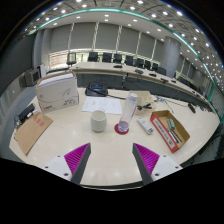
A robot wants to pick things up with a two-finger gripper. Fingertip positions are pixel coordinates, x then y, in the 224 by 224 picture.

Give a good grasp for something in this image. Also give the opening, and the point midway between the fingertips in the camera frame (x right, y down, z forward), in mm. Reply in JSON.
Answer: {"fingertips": [[123, 99], [137, 101]], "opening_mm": 73, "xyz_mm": [87, -53, 404]}

